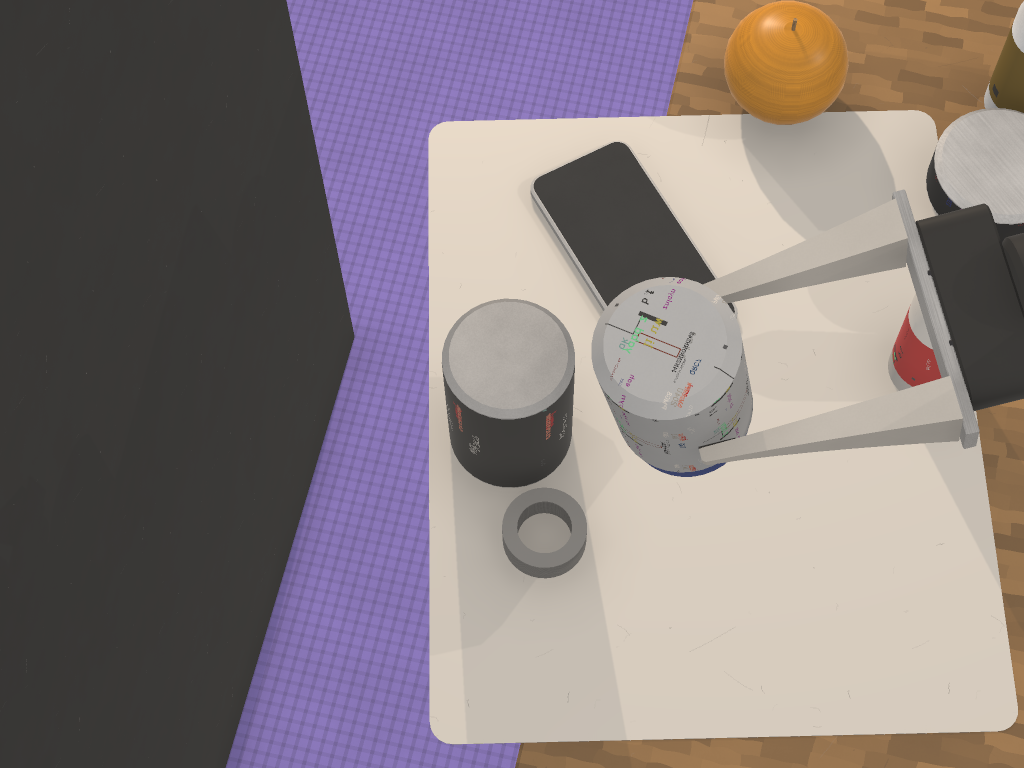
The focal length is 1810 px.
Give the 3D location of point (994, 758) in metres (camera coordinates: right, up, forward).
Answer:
(0.270, -0.210, 1.015)

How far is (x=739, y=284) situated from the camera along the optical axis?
0.823 m

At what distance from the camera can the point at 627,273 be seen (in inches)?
44.77

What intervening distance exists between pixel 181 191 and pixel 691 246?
388 mm

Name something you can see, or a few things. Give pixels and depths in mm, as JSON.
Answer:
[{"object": "can", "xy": [509, 391], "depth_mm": 992}]

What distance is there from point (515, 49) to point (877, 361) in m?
1.163

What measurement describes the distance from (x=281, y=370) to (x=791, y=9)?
73.1 cm

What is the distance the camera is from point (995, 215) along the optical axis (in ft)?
3.681

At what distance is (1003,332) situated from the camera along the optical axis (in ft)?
2.585

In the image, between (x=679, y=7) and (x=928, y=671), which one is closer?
(x=928, y=671)

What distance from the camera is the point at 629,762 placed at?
40.01 inches

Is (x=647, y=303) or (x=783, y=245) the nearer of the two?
(x=647, y=303)

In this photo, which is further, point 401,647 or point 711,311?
point 401,647

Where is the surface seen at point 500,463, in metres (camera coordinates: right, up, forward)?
(-0.007, -0.046, 1.048)

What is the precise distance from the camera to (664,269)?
1138 mm

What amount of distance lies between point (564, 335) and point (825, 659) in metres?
0.241

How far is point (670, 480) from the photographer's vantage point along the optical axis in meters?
1.087

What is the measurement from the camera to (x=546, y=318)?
1.010m
